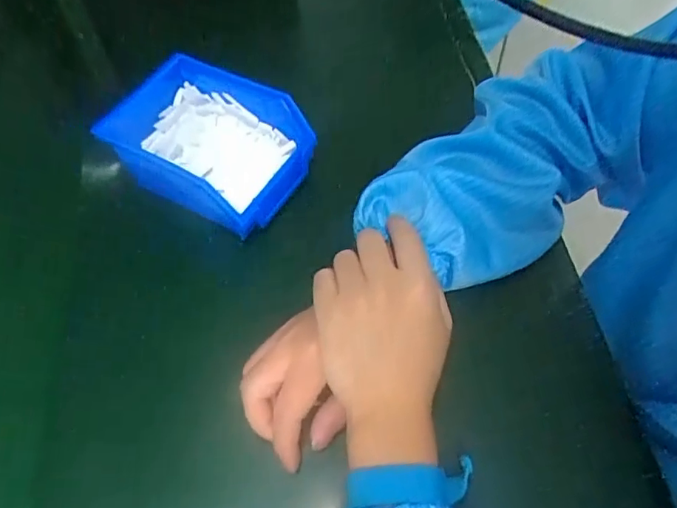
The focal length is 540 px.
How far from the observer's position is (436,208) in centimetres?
36.2

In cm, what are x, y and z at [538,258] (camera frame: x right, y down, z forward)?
(14.8, 0.4, 39.8)

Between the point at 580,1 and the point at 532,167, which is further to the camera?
the point at 580,1

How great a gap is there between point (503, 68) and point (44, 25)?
0.91m

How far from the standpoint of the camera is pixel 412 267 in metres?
0.33

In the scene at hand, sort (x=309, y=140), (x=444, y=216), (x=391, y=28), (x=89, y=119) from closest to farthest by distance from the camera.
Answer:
(x=444, y=216) → (x=309, y=140) → (x=89, y=119) → (x=391, y=28)

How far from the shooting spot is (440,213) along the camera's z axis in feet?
1.18

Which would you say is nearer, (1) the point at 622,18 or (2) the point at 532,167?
(2) the point at 532,167

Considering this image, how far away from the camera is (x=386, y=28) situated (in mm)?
902

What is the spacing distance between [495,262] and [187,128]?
271 mm

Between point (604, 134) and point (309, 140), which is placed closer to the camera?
point (604, 134)

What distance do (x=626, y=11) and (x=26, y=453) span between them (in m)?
1.41

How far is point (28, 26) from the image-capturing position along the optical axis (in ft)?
1.38

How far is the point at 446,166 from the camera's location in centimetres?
38.4

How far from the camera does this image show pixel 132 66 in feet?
1.47

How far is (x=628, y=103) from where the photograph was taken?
36.5 cm

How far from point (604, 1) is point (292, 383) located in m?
1.25

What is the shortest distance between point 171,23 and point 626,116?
0.33m

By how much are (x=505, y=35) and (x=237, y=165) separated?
0.79 metres

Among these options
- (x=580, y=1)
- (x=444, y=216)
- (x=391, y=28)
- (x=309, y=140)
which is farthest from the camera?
(x=580, y=1)

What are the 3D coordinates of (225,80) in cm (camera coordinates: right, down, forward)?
(-9.3, -14.3, 44.1)

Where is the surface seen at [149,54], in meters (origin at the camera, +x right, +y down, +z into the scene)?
(-0.150, -0.159, 0.426)

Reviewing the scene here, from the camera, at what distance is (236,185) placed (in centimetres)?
43.4
